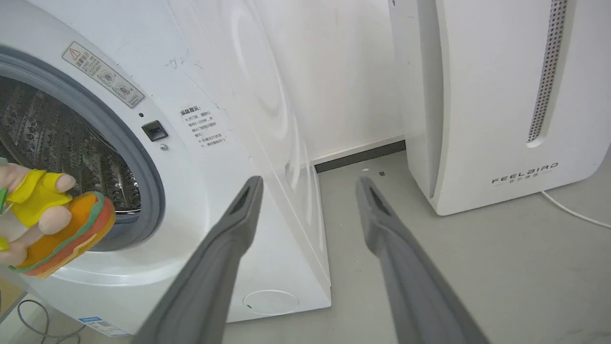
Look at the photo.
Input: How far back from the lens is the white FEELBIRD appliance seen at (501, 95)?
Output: About 392mm.
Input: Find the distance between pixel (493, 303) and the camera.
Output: About 427mm.
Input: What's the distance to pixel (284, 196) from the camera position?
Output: About 371mm.
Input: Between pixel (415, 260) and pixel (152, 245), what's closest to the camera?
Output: Pixel (415, 260).
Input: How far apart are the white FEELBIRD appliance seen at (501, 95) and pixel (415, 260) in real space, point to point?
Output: About 467mm.
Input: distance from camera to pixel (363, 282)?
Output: About 544mm.
